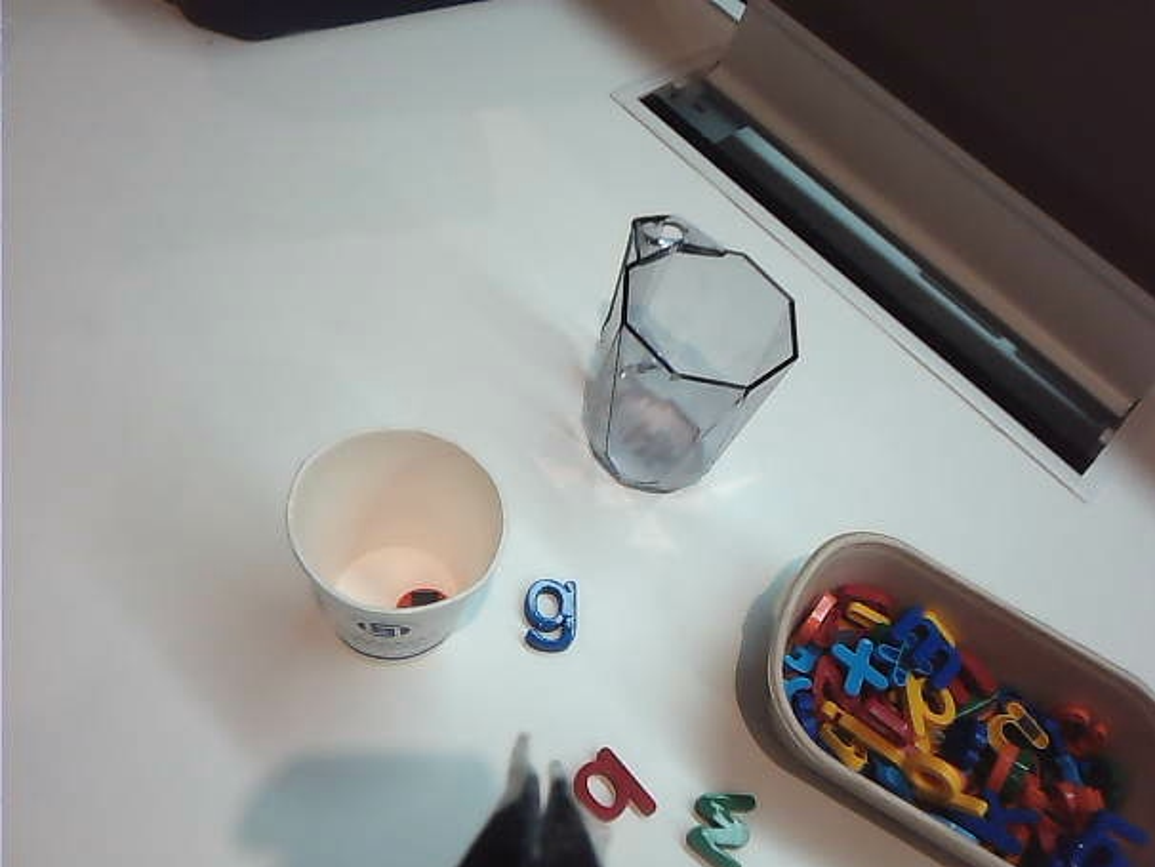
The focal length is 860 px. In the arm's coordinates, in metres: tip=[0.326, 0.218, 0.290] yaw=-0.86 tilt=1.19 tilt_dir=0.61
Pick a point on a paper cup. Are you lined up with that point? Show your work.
Paper cup: pixel (395, 513)
Going straight down, the gripper lands: below the image
Gap right in the image ≈ -0.035 m
Gap up in the image ≈ 0.161 m
Image right, in the arm's axes = (cos(yaw), sin(yaw)) = (cos(-0.86), sin(-0.86)) = (0.652, -0.758)
Image up, in the arm's axes = (-sin(yaw), cos(yaw)) = (0.758, 0.652)
Move = gap right × image right + gap up × image up = -0.035 × (0.652, -0.758) + 0.161 × (0.758, 0.652) = (0.099, 0.132) m
Goal = tip + move = (0.326, 0.218) + (0.099, 0.132) = (0.425, 0.350) m
Distance to move = √(0.099² + 0.132²) = 0.165 m
Lined up (within 0.02 m)? 0.165 ≥ 0.02, so no
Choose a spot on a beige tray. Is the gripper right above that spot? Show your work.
Beige tray: pixel (1049, 667)
Going straight down, the gripper lands: below the image
Gap right in the image ≈ 0.260 m
Gap up in the image ≈ 0.131 m
Image right, in the arm's axes = (cos(yaw), sin(yaw)) = (cos(-0.86), sin(-0.86)) = (0.652, -0.758)
Image up, in the arm's axes = (-sin(yaw), cos(yaw)) = (0.758, 0.652)
Move = gap right × image right + gap up × image up = 0.260 × (0.652, -0.758) + 0.131 × (0.758, 0.652) = (0.269, -0.112) m
Goal = tip + move = (0.326, 0.218) + (0.269, -0.112) = (0.595, 0.106) m
Distance to move = √(0.269² + (-0.112)²) = 0.291 m
Lined up (within 0.02 m)? 0.291 ≥ 0.02, so no
